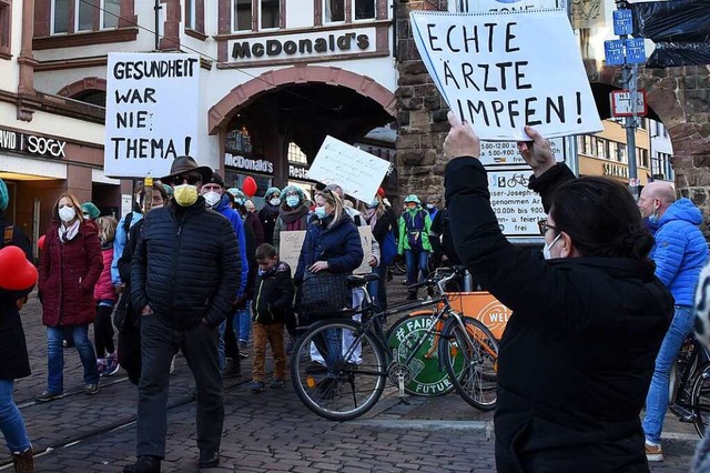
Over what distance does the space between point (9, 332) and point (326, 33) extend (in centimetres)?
1714

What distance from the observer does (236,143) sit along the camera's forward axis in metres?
24.8

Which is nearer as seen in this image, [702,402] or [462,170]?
[462,170]

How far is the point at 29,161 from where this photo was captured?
19.0 m

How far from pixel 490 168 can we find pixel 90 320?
406cm

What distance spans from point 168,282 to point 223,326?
305 cm

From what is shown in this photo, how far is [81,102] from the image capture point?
67.5 feet

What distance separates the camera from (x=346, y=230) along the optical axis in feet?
24.2

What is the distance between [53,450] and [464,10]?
5208 millimetres

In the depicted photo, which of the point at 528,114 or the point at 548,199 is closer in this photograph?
the point at 548,199

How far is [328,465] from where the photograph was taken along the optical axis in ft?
16.6

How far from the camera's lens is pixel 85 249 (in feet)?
23.7

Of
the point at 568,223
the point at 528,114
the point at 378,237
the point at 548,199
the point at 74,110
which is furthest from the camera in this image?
the point at 74,110

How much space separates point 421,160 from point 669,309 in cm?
1640

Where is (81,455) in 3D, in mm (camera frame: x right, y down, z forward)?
(-1840, 1474, 5262)

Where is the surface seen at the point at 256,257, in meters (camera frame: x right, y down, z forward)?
(-0.96, 0.20, 7.63)

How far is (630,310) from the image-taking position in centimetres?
215

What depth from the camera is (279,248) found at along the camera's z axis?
9.13 m

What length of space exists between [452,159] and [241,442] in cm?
387

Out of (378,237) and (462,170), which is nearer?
(462,170)

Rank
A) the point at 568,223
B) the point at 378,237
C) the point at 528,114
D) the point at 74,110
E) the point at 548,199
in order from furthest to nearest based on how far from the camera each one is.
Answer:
the point at 74,110
the point at 378,237
the point at 528,114
the point at 548,199
the point at 568,223

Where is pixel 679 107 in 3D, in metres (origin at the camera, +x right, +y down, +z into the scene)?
(7.09, -2.82, 17.08)

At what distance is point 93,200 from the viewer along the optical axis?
22.2 m
